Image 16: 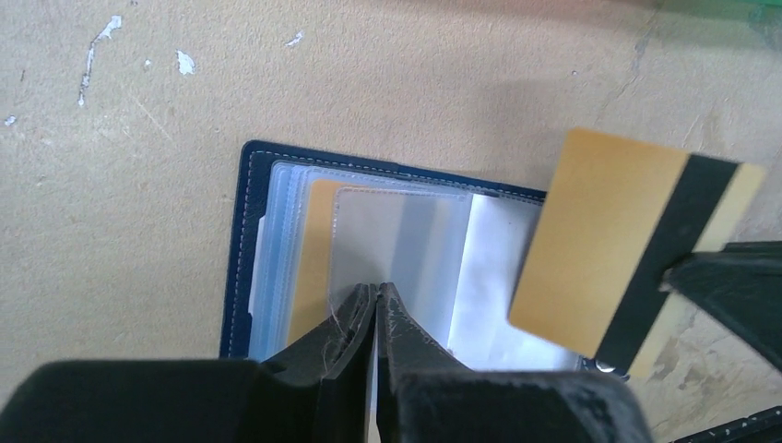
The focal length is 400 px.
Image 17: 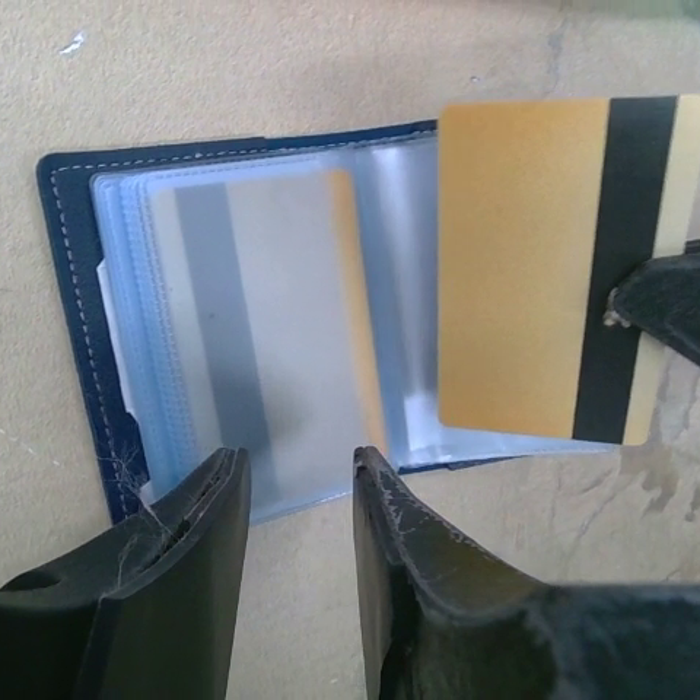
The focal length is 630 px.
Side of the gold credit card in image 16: right.
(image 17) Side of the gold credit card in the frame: right.
